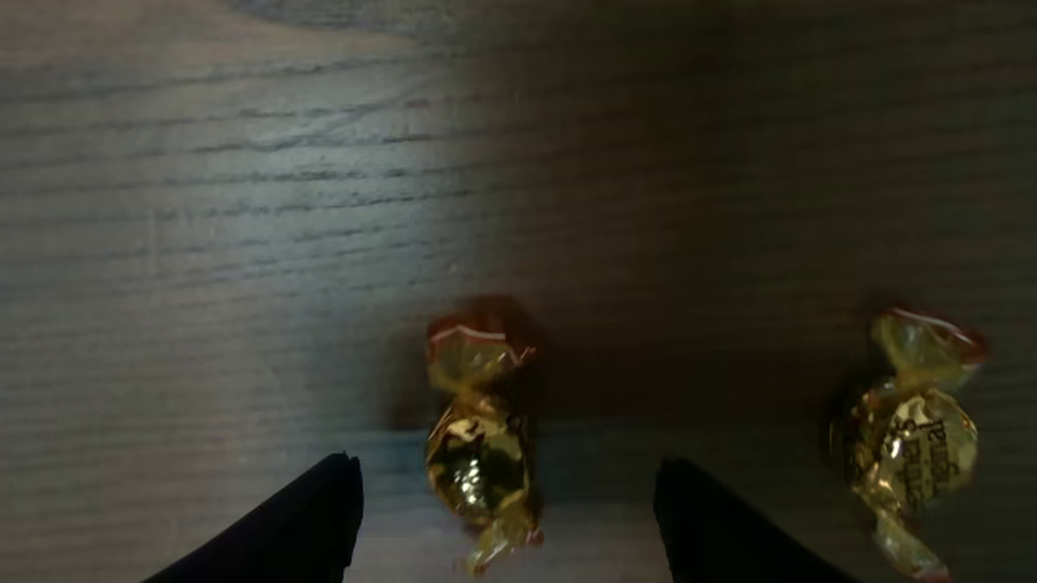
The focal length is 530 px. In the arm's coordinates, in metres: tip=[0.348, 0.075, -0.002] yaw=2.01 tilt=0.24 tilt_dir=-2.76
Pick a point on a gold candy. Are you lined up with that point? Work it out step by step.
Gold candy: at (478, 462)
Going straight down, the gripper lands at: (517, 459)
Offset right in the picture ≈ -0.007 m
Offset up in the picture ≈ 0.001 m
Picture right, in the arm's axes = (cos(yaw), sin(yaw)) = (cos(2.01), sin(2.01)) = (-0.425, 0.905)
Picture up, in the arm's axes = (-sin(yaw), cos(yaw)) = (-0.905, -0.425)
Move = offset right × picture right + offset up × picture up = -0.007 × (-0.425, 0.905) + 0.001 × (-0.905, -0.425) = (0.002, -0.007) m
Target = tip + move = (0.348, 0.075) + (0.002, -0.007) = (0.350, 0.068) m
Distance to move = √(0.002² + (-0.007)²) = 0.007 m
Lined up (within 0.02 m)? 0.007 < 0.02, so yes
